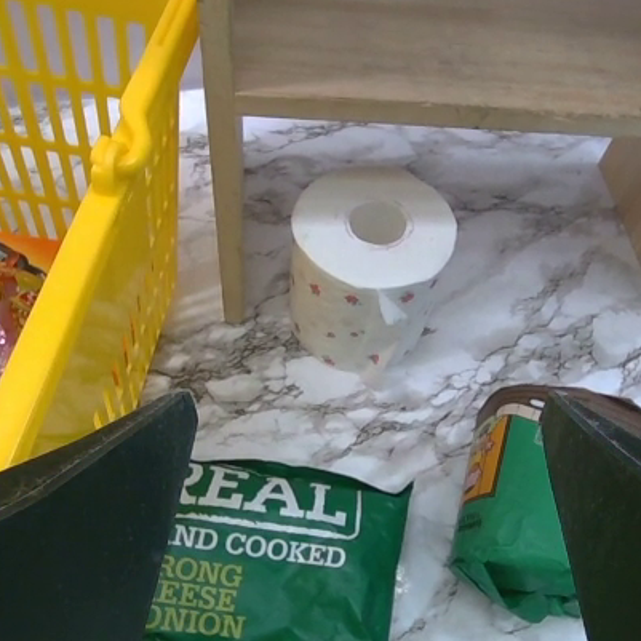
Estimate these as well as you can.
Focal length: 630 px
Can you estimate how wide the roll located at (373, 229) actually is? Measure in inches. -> about 3.9 inches
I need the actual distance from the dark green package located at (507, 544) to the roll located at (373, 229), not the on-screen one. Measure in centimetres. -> about 21.9 centimetres
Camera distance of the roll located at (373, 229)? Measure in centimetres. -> about 42.9 centimetres
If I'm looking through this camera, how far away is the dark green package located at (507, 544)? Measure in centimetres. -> about 33.8 centimetres
